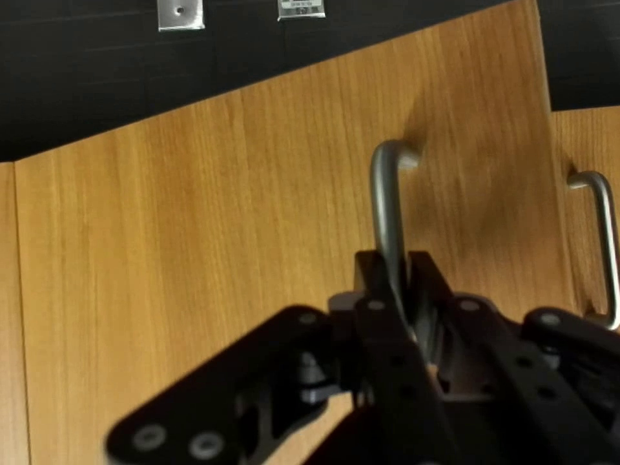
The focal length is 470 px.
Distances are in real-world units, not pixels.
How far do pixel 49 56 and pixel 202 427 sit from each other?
71.9 centimetres

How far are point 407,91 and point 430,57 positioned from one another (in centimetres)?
1.5

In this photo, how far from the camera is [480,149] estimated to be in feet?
0.609

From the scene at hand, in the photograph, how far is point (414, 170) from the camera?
0.194m

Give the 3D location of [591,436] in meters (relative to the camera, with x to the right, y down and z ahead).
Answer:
(0.044, 0.032, 0.074)

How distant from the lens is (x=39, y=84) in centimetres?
65.1

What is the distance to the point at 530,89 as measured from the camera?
179mm

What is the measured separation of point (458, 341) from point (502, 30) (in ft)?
0.416

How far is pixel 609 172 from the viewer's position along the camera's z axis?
0.328m

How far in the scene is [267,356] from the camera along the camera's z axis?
0.338 feet

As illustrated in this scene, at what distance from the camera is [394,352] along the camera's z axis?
9.9cm

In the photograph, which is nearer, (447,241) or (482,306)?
(482,306)

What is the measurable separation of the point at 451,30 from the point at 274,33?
1.751 ft

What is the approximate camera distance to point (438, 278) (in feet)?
0.476

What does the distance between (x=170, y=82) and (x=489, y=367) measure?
2.151 feet

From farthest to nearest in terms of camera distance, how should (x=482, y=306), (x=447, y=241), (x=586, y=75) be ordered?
(x=586, y=75) > (x=447, y=241) > (x=482, y=306)

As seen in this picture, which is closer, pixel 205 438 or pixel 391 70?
pixel 205 438

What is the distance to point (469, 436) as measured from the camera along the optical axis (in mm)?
84

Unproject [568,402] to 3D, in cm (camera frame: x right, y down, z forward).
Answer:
(4.6, 3.0, 8.4)

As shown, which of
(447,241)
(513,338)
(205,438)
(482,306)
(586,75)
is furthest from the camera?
(586,75)

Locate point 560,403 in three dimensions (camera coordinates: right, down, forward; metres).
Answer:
(0.044, 0.030, 0.084)

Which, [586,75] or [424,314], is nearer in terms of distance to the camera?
[424,314]

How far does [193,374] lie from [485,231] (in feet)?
0.436
